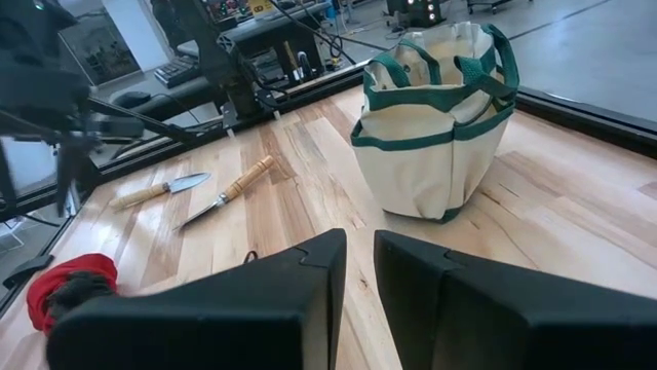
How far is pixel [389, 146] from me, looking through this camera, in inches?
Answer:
11.1 in
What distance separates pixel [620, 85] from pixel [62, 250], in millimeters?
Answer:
2783 mm
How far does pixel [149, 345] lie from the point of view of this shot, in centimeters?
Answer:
4.1 cm
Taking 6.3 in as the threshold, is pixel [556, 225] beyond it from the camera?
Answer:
Yes
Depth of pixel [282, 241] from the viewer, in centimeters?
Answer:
37.7 cm
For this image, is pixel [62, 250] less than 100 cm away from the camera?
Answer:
Yes
